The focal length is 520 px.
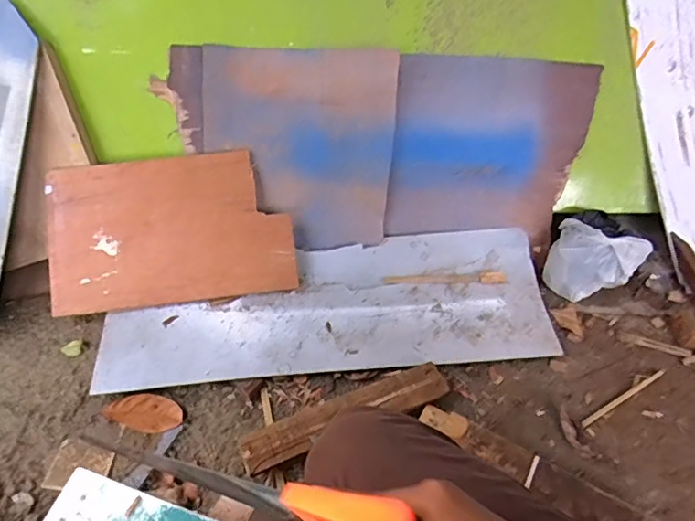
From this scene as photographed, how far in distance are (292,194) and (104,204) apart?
37.9cm

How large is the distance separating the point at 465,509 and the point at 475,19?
103.0 cm

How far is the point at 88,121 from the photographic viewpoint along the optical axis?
110.9cm

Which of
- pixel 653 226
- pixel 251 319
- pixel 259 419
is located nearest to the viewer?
pixel 259 419

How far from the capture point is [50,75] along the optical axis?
3.466 feet

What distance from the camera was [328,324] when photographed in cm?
102.7

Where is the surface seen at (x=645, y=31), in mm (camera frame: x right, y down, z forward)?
(609, -469, 1073)

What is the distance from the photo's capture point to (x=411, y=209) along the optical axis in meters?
1.11

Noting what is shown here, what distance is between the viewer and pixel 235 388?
960 millimetres

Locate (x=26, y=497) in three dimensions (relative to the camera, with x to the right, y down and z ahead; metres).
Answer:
(-0.545, 0.404, 0.892)

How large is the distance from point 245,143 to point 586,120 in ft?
2.40

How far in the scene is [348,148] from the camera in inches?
42.56

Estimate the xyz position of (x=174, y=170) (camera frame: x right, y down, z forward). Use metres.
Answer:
(-0.356, -0.185, 1.076)

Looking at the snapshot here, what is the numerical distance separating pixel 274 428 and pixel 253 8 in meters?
0.83

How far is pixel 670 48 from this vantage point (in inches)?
43.30

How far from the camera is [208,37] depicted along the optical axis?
1.10 meters

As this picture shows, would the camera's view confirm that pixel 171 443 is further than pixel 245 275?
No

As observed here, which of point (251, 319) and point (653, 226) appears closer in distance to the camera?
point (251, 319)

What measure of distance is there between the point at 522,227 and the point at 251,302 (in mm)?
605

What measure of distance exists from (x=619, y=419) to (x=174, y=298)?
2.869 feet

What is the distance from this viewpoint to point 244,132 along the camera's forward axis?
42.68 inches

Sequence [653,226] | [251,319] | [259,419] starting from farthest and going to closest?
1. [653,226]
2. [251,319]
3. [259,419]
